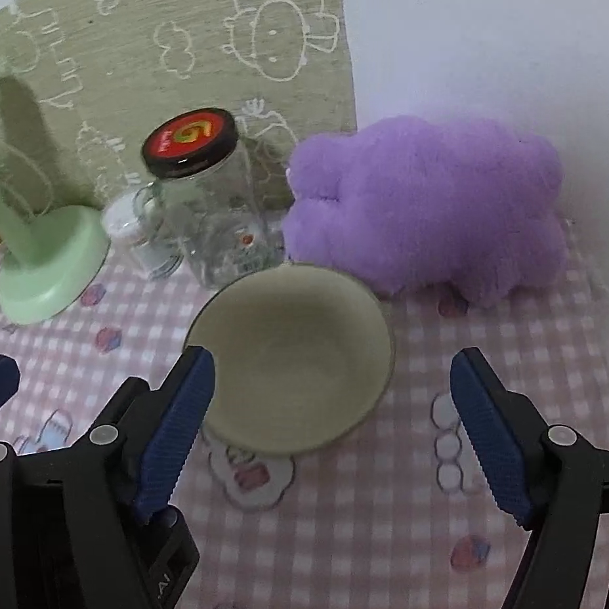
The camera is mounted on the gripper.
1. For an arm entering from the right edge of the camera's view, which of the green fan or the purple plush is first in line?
the purple plush
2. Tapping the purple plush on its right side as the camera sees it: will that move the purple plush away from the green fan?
no
